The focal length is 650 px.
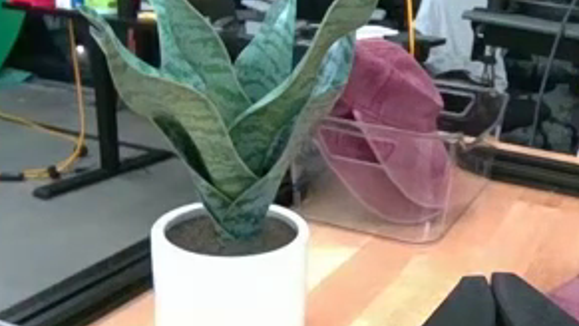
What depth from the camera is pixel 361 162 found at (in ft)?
1.842

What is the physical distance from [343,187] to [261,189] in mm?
209

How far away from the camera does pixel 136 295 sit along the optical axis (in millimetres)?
488

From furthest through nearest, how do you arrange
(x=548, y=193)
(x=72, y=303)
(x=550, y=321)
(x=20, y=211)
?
(x=20, y=211), (x=548, y=193), (x=72, y=303), (x=550, y=321)

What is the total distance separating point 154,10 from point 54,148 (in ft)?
10.904

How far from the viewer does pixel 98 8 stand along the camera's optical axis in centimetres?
255.6

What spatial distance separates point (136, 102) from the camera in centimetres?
33.8

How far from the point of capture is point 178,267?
0.393m

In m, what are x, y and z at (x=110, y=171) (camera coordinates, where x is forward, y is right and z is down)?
(3.158, -0.792, 0.046)

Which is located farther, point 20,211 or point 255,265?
point 20,211

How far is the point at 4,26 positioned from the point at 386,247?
4.028 metres

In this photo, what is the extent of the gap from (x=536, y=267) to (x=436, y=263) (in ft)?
0.291

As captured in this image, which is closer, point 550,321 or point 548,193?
point 550,321

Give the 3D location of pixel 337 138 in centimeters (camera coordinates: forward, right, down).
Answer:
(56.4, 4.3, -2.1)

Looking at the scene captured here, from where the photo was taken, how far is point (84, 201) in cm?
289.0

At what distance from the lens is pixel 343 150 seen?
565mm

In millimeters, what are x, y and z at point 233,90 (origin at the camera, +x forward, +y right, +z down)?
(368, -28, -39)

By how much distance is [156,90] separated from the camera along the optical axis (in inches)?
12.80

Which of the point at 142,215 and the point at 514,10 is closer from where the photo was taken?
the point at 514,10

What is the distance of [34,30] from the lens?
4358 millimetres

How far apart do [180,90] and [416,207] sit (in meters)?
0.296

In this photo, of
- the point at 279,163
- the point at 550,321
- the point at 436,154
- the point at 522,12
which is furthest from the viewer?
the point at 522,12

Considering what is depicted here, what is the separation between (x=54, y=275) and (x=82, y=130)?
5.147 ft
